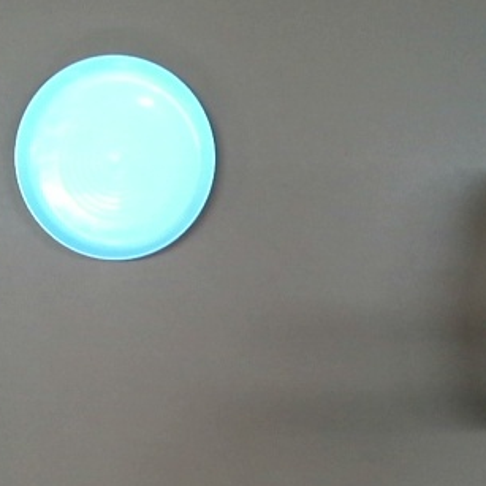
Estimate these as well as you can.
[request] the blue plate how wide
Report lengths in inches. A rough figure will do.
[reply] That'd be about 7 inches.
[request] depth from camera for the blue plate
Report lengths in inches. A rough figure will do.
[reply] Estimated at 23 inches.
